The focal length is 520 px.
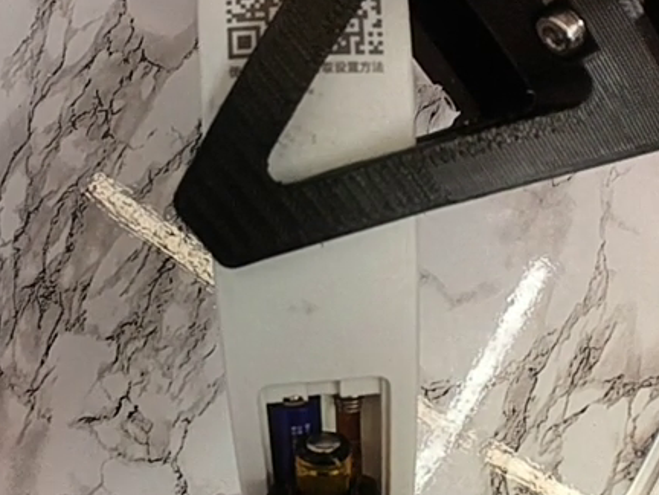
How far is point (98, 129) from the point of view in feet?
0.716

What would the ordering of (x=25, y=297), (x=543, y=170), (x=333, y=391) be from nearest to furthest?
(x=543, y=170), (x=333, y=391), (x=25, y=297)

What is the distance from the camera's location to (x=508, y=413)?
220mm

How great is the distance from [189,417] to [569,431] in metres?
0.178

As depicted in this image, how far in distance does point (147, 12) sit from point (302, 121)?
0.197 m

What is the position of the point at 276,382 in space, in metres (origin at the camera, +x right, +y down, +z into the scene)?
(-0.009, 0.024, 0.088)

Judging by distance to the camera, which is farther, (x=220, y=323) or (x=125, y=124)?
(x=125, y=124)

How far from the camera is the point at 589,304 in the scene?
0.232m

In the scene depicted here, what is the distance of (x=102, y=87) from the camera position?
221 millimetres

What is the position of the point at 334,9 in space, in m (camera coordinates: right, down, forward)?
(0.001, -0.033, 0.068)

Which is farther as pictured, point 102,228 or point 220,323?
point 102,228

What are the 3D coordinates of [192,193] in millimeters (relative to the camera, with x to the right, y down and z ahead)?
(-21, -8, 76)

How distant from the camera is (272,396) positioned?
90 mm

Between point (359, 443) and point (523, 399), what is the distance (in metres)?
0.154

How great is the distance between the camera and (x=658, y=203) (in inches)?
9.62

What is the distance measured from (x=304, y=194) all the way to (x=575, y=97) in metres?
0.044

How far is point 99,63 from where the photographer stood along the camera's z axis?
0.222 meters

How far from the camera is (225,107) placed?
0.073 meters

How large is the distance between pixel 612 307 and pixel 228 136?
9.02 inches

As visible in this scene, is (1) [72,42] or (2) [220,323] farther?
(1) [72,42]

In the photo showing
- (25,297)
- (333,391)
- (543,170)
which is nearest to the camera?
(543,170)

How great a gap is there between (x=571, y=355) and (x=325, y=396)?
0.181 metres

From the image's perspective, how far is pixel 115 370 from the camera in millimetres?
205
